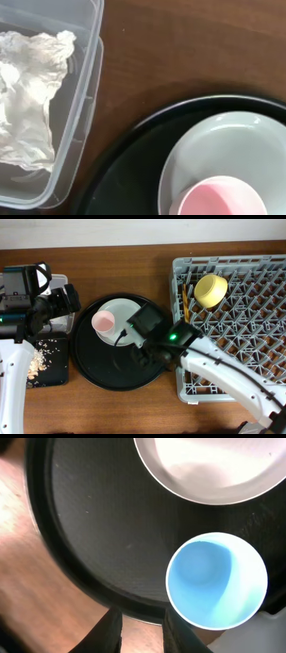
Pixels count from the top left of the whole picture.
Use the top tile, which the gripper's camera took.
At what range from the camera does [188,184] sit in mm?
358

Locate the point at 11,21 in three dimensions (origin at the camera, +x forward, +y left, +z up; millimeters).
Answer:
(370, 137, 89)

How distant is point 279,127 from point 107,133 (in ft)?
0.626

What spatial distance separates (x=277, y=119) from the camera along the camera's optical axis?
1.276ft

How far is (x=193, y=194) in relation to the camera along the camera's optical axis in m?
0.348

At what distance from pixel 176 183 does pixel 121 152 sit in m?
0.065

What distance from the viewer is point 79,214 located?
0.326m

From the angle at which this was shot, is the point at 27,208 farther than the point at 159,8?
No

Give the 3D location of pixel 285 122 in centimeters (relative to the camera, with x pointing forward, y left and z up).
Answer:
(39.0, -16.5, -1.8)

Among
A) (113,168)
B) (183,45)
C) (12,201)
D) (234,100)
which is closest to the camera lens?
(12,201)

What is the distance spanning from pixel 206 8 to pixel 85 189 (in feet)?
0.842

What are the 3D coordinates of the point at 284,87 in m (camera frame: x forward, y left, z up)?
(0.415, -0.174, 0.024)

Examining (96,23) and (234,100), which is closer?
(96,23)

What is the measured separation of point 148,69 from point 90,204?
0.158 meters

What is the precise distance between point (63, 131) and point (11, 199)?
0.261ft

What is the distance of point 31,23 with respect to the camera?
36.9 centimetres

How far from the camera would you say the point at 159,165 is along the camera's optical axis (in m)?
0.360

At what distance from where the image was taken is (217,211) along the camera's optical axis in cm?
34.8

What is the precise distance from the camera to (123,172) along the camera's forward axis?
13.86 inches

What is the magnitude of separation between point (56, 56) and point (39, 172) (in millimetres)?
116

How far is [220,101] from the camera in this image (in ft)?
1.234

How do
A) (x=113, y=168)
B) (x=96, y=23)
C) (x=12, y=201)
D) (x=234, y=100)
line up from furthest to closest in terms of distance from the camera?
(x=234, y=100), (x=113, y=168), (x=12, y=201), (x=96, y=23)

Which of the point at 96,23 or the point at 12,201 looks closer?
the point at 96,23
